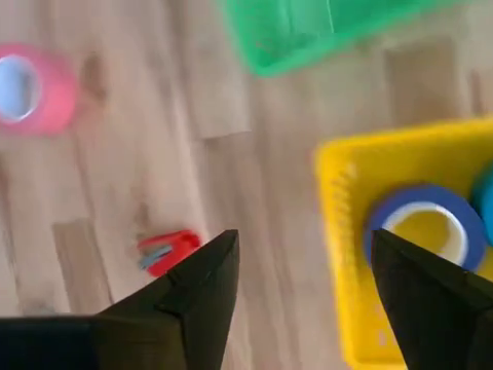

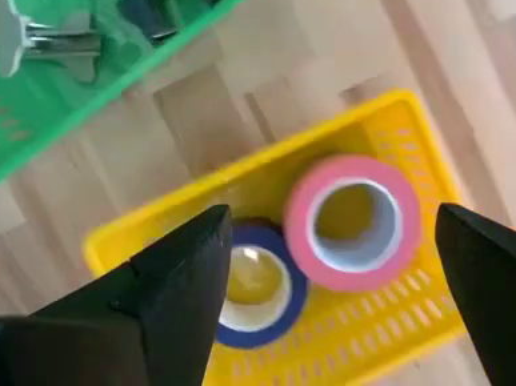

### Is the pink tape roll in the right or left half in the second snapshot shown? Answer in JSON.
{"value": "right"}

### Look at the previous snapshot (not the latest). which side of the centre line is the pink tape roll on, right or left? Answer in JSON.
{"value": "left"}

